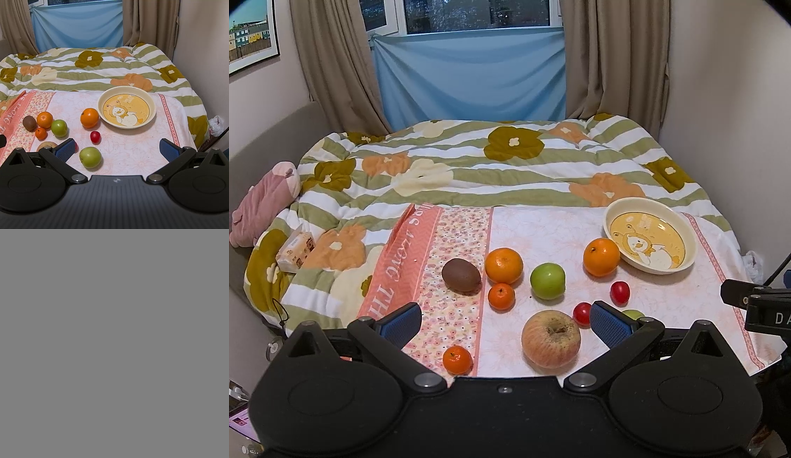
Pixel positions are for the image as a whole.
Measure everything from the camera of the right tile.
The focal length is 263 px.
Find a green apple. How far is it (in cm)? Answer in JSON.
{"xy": [548, 280], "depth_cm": 36.0}
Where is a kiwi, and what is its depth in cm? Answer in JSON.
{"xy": [461, 275], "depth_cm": 39.0}
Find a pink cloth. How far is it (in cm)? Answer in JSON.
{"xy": [545, 233], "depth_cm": 48.6}
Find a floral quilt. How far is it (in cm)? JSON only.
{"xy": [475, 166], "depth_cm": 101.0}
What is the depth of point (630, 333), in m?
0.098
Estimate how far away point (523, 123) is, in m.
1.321
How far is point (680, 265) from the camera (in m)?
0.394
